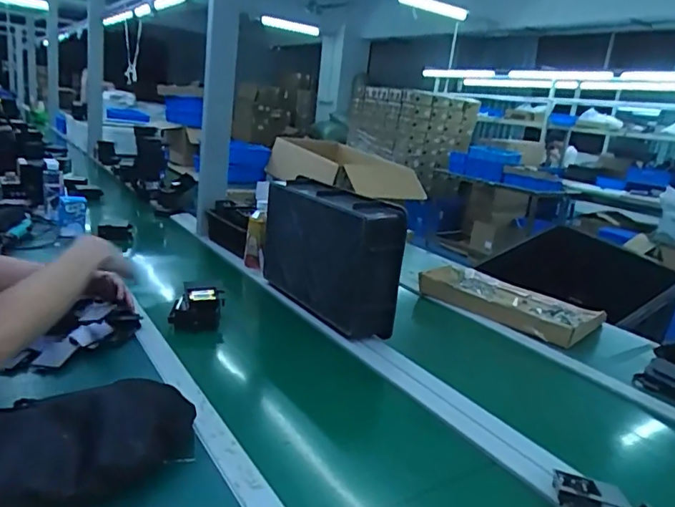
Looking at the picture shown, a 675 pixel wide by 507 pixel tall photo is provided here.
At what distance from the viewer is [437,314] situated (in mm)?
1338

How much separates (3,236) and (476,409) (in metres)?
1.350

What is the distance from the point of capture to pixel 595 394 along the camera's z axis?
3.326 feet

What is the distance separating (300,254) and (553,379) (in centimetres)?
62.3

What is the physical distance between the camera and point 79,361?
2.747ft

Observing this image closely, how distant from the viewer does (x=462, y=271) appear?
4.992 feet

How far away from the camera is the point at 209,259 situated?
1.647 meters

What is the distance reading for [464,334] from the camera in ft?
4.213

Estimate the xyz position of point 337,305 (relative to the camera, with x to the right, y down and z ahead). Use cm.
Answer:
(0.1, 11.1, 109.7)

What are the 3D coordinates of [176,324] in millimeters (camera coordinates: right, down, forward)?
(-316, 139, 1009)

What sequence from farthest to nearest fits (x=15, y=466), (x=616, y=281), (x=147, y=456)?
(x=616, y=281)
(x=147, y=456)
(x=15, y=466)

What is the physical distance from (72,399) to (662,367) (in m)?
1.020

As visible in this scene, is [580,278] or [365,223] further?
[580,278]

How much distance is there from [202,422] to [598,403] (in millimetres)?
760

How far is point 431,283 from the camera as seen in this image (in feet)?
4.430

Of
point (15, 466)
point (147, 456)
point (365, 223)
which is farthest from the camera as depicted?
point (365, 223)

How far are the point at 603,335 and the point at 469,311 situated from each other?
0.346 metres

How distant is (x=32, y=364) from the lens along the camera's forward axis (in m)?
0.823

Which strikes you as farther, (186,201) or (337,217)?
(186,201)

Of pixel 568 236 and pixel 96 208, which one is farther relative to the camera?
pixel 96 208

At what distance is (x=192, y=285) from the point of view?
1.115 meters

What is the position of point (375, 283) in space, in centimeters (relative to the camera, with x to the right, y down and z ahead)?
(7.4, 5.9, 99.4)

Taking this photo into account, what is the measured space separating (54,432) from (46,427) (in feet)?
0.036
